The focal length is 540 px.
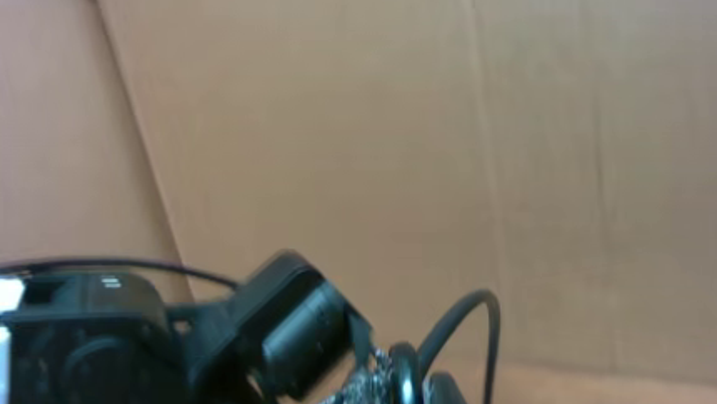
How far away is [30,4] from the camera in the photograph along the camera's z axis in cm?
101.1

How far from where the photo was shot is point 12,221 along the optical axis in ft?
3.206

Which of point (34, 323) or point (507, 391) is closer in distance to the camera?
point (34, 323)

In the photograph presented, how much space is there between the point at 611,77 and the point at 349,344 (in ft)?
1.451

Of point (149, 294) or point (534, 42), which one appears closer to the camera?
point (149, 294)

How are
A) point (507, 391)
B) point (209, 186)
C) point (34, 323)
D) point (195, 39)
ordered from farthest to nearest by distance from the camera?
1. point (209, 186)
2. point (195, 39)
3. point (507, 391)
4. point (34, 323)

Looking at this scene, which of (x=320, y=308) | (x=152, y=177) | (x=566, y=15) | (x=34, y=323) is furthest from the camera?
(x=152, y=177)

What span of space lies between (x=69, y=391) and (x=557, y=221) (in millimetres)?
555

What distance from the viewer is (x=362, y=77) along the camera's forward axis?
2.478ft

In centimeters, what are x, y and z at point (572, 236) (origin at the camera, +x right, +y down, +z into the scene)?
(26.8, 4.3, 64.9)

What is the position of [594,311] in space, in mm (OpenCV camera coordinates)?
(303, 140, 664)

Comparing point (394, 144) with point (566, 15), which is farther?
point (394, 144)

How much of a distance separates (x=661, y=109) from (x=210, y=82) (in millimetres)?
694

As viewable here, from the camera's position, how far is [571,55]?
1.909 feet

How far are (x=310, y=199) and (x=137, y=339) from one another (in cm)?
63.2

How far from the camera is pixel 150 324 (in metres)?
0.266

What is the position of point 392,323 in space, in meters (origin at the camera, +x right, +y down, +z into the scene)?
(0.058, 0.194, 0.873)

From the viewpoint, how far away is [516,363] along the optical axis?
0.749 metres

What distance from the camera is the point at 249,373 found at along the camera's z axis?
0.297 meters

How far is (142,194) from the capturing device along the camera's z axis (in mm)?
1159

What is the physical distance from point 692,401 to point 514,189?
32.3 cm

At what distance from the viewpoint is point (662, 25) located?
0.519 m

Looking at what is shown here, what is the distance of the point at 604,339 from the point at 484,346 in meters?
0.177
